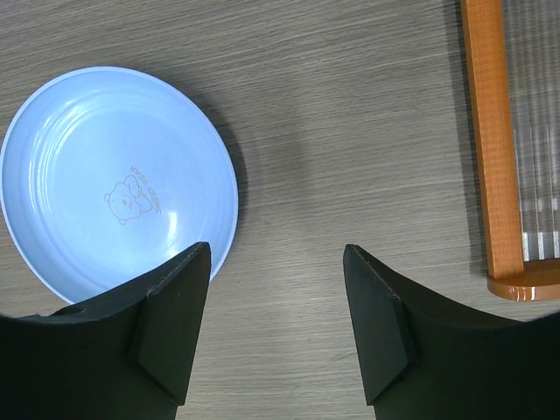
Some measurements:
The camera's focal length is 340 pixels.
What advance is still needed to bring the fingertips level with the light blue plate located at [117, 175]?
roughly 11.9 cm
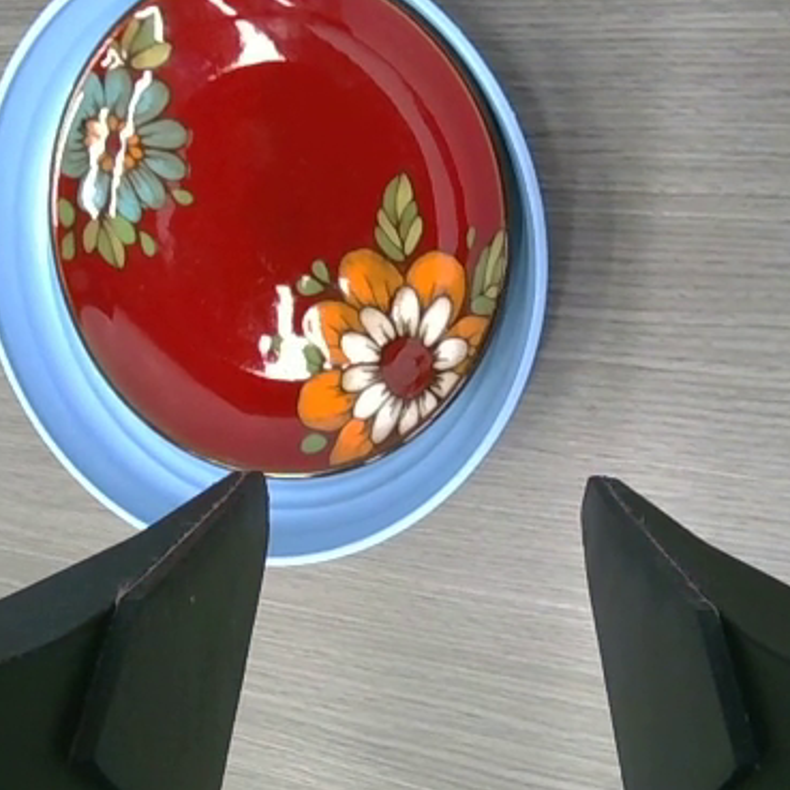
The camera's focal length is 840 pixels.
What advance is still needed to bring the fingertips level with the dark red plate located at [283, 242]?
roughly 12.5 cm
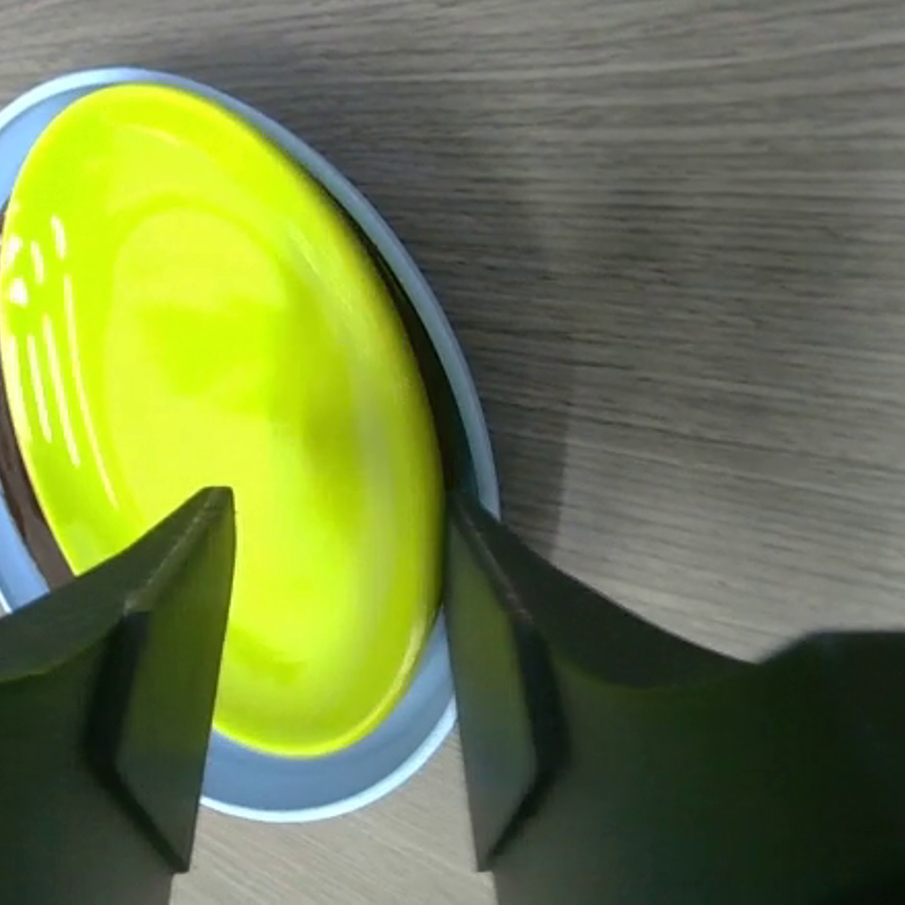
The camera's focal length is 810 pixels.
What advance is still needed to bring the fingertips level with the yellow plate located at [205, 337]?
roughly 4.4 cm
